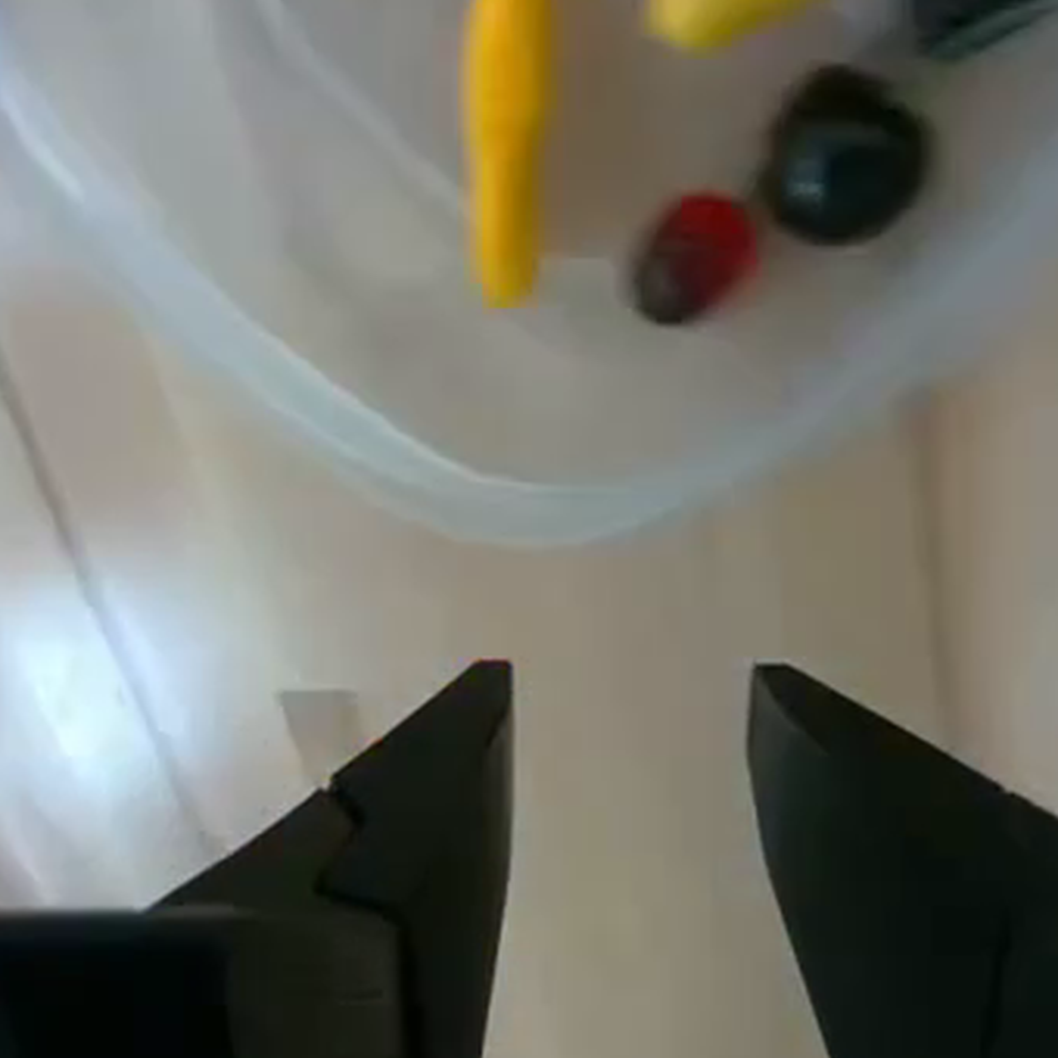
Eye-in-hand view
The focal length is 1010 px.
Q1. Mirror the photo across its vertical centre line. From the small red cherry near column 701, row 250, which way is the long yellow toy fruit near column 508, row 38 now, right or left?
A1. right

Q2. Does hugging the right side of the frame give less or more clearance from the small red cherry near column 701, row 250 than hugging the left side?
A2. less

